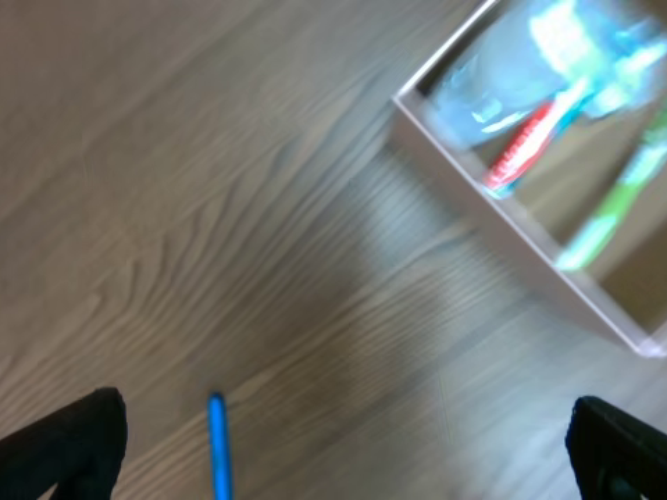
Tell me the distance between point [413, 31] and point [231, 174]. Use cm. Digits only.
16.8
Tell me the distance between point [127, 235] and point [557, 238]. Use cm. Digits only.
32.1
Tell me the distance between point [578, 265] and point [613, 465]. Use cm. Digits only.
28.0
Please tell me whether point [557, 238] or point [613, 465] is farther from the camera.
point [557, 238]
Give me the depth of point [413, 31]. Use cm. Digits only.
32.2
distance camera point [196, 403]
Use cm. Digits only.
34.9
